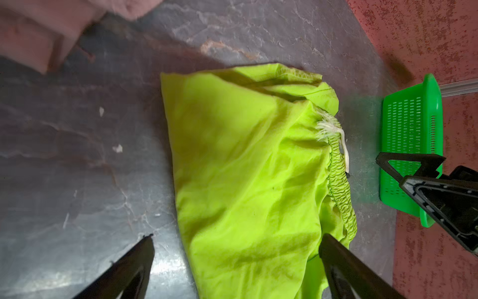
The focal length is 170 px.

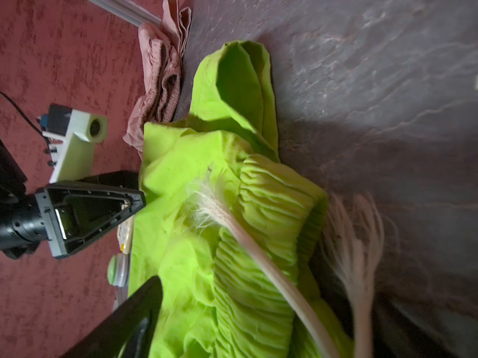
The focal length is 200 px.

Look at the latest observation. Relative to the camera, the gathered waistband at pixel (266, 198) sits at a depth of 9.0 cm.
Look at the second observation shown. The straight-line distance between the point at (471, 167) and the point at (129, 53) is 75.6 cm.
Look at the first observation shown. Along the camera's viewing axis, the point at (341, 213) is 23.9 cm out.
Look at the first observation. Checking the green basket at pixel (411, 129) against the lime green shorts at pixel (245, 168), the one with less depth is the lime green shorts.
